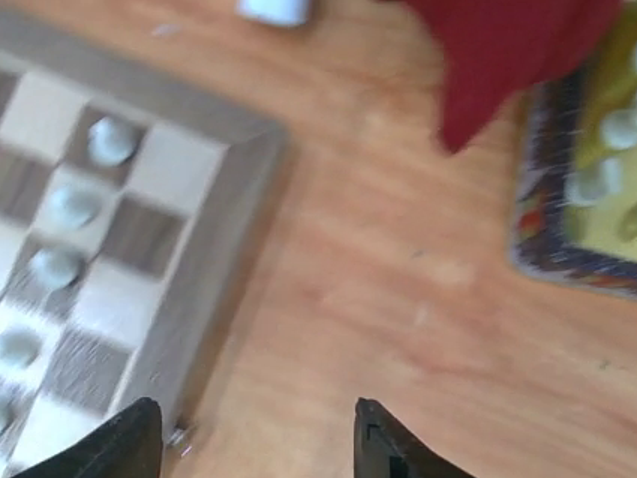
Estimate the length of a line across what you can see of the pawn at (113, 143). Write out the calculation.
Actual size ~ 2.0 cm
Opposite edges: (113, 119), (113, 167)
Size in the image = 167 - 119 = 48 px
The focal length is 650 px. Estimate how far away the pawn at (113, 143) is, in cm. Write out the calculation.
Depth = focal length * actual size / size in the image = 650 * 2.0 / 48 = 27.1 cm
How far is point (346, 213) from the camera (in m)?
0.301
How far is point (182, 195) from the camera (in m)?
0.273
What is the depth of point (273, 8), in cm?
27.8
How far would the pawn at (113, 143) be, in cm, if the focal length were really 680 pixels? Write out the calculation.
Depth = focal length * actual size / size in the image = 680 * 2.0 / 48 = 28.3 cm
